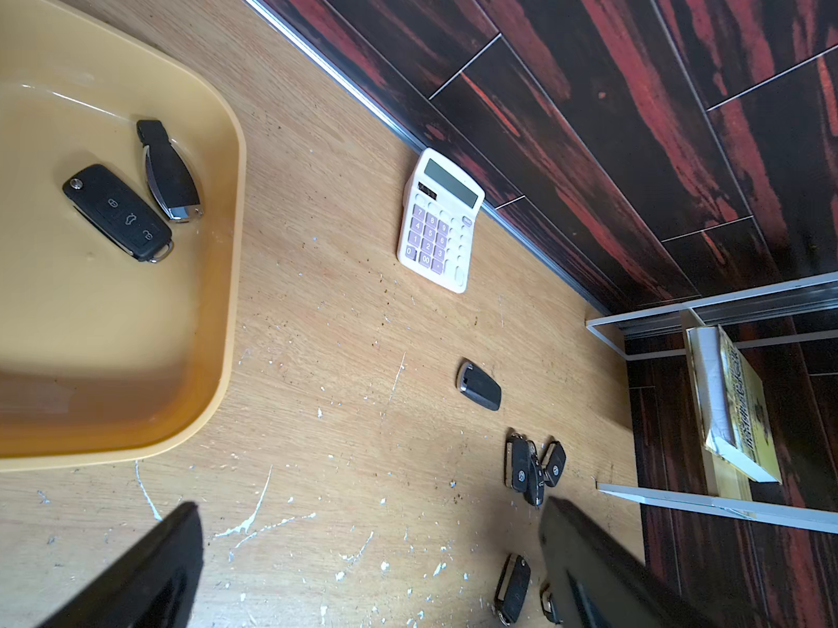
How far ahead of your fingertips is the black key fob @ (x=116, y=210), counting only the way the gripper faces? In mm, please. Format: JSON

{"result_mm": 192}

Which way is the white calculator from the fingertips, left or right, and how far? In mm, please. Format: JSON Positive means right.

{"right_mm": 104}

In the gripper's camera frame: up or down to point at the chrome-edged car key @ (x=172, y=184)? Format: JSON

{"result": "up"}

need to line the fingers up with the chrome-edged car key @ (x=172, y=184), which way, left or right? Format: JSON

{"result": "left"}

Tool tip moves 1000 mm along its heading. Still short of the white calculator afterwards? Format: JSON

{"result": false}

